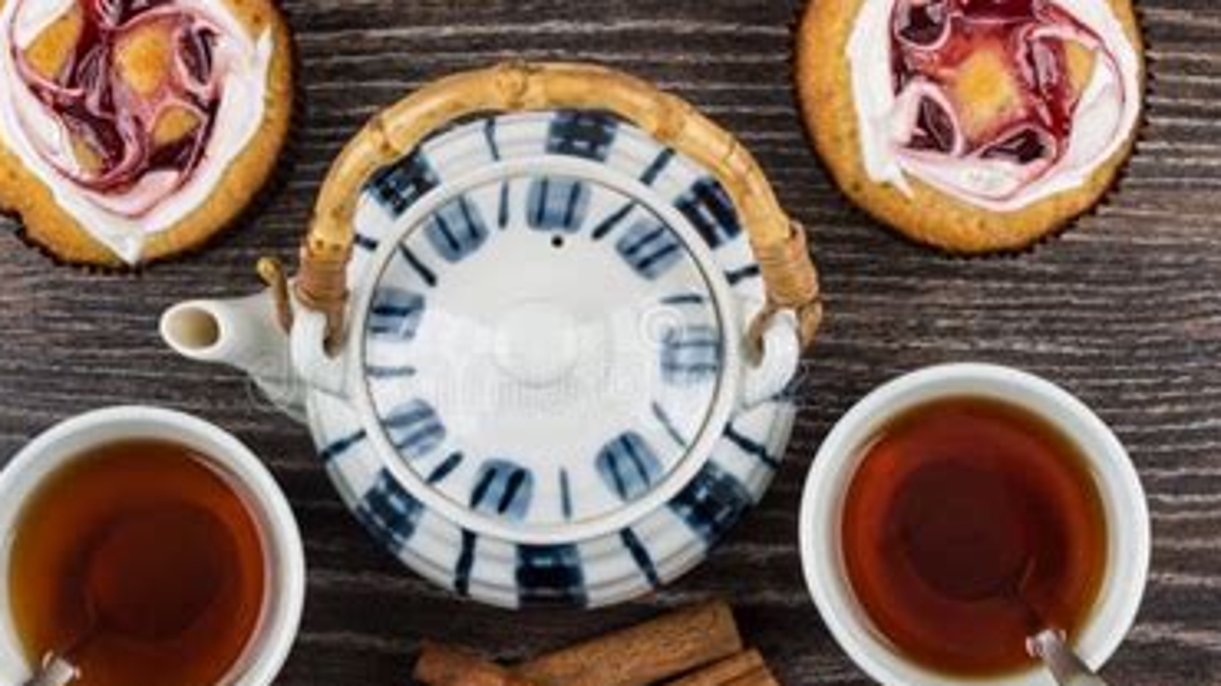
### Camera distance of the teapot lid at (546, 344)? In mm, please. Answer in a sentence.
The distance from the camera to the teapot lid at (546, 344) is 647 millimeters.

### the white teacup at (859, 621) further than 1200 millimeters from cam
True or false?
false

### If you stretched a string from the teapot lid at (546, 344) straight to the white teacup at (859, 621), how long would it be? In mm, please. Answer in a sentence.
The white teacup at (859, 621) lies at a distance from the teapot lid at (546, 344) of about 105 millimeters.

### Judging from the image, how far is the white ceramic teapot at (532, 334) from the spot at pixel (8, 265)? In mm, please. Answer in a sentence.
The distance from the white ceramic teapot at (532, 334) to the spot at pixel (8, 265) is 166 millimeters.

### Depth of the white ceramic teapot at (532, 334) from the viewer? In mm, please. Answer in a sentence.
The distance between the camera and the white ceramic teapot at (532, 334) comes out to 647 millimeters.

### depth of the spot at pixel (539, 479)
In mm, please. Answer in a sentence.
The spot at pixel (539, 479) appears at a camera distance of 670 millimeters.

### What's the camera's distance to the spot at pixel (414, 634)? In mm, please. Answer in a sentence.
The spot at pixel (414, 634) has a depth from the camera of 727 millimeters.

